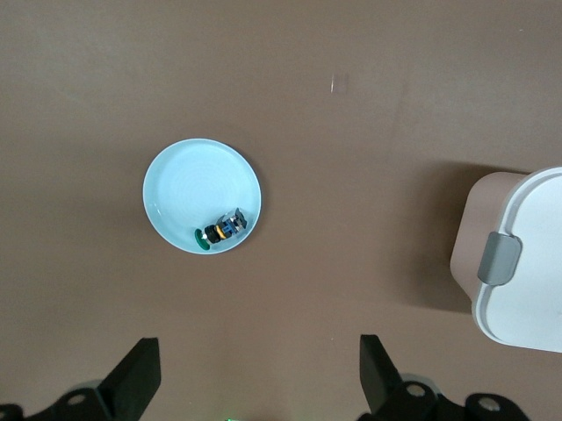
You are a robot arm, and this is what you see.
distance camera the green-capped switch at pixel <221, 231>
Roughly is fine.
52 cm.
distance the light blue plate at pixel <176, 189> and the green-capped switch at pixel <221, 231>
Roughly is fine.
10 cm.
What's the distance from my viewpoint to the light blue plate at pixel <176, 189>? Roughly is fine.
54 cm.
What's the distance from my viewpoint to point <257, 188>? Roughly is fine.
53 cm.
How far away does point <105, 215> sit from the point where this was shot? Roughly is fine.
56 cm.
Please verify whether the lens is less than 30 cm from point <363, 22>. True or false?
False.
